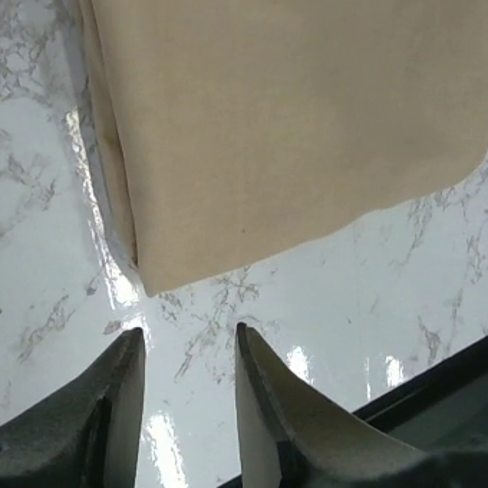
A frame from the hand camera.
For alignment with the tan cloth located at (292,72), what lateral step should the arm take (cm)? 5.0 centimeters to the right, more or less.
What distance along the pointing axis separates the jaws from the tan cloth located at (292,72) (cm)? 16.8 centimeters along the approach axis.
